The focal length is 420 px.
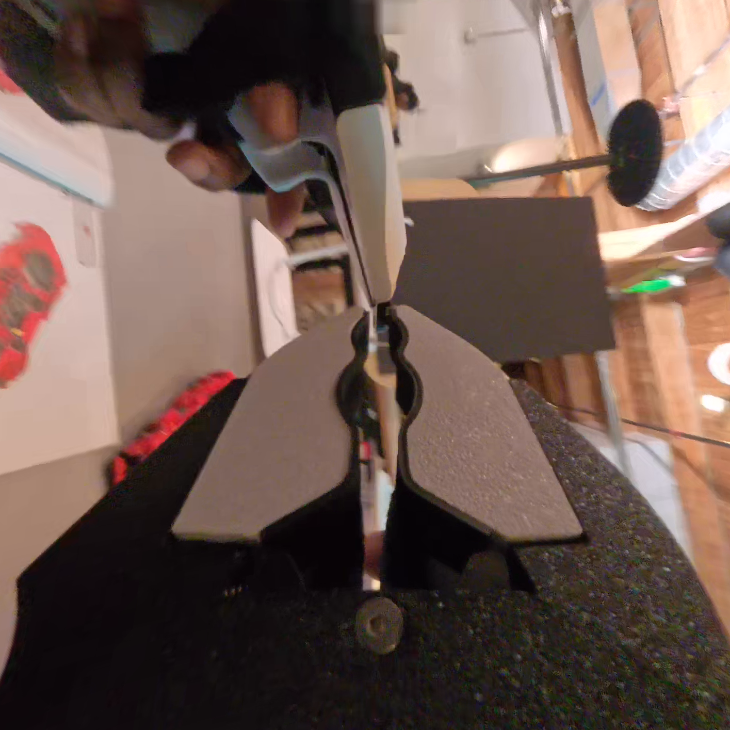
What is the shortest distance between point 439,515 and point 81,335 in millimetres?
312

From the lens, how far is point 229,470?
0.076 meters

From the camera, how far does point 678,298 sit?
377.2 cm

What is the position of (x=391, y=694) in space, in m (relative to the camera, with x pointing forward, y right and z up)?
(0.047, 0.003, -0.035)

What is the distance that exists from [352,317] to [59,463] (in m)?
0.254

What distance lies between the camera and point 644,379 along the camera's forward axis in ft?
15.306

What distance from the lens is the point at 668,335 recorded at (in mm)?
3863

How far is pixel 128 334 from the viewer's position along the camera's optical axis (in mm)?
346

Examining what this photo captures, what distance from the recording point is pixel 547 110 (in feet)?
15.233

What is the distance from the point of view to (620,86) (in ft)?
9.883

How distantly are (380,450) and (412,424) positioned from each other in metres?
1.858

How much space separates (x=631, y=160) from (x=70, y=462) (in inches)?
79.04

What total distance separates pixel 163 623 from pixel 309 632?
1.8 cm

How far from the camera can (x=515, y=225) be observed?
2.294 ft

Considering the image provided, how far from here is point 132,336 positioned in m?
0.350

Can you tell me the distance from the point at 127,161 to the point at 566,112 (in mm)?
5434

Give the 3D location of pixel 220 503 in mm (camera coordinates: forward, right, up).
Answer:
(71, -23, -22)

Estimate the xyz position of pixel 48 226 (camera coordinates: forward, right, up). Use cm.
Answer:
(27.8, -20.6, 9.2)
